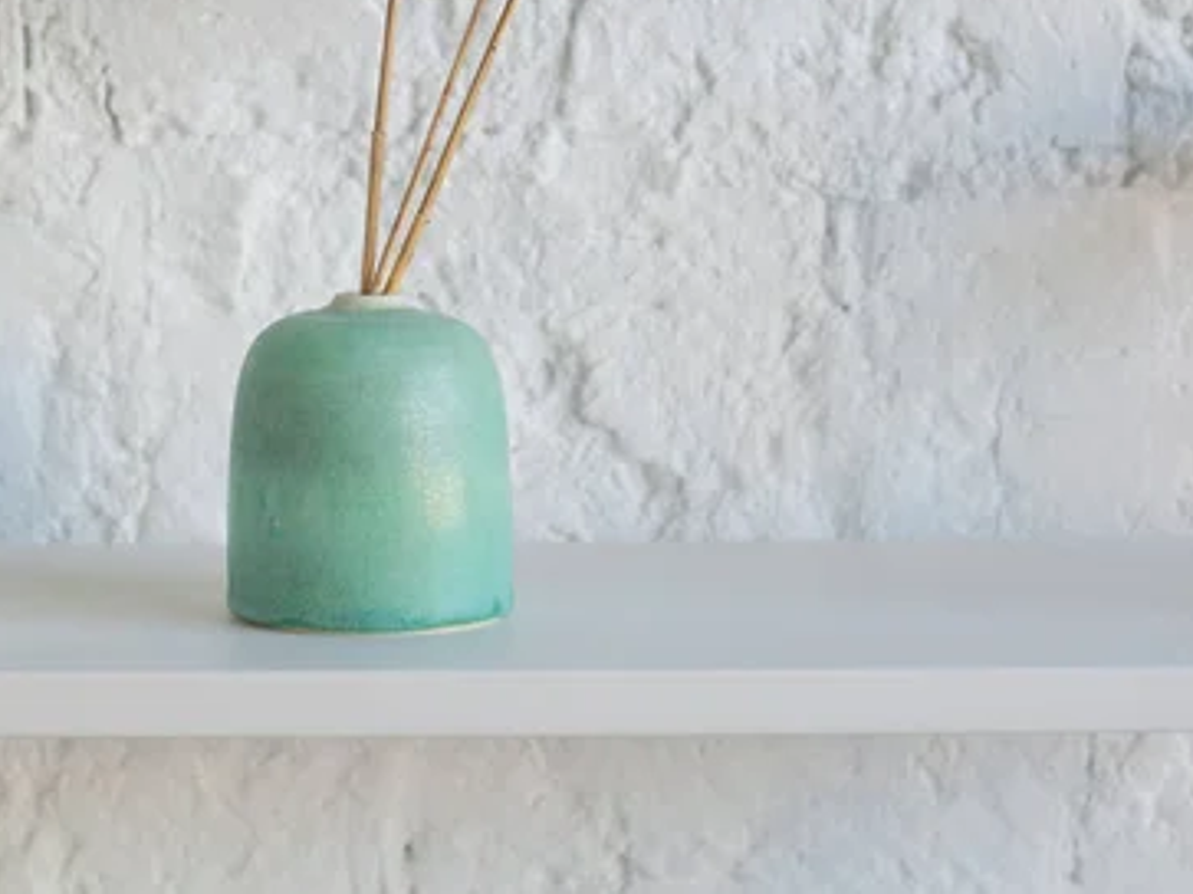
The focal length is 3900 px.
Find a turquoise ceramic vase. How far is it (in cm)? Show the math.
Pixel: (369, 474)
Endpoints: (369, 297), (369, 629)
Apparent span = 629 - 297 = 332 px
Real span ~ 12.5 cm
Distance = focal length * real span / apparent span = 3900 * 12.5 / 332 = 146.8 cm
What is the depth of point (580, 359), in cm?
167.6
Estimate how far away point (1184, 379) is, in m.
1.682
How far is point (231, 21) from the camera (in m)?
1.677
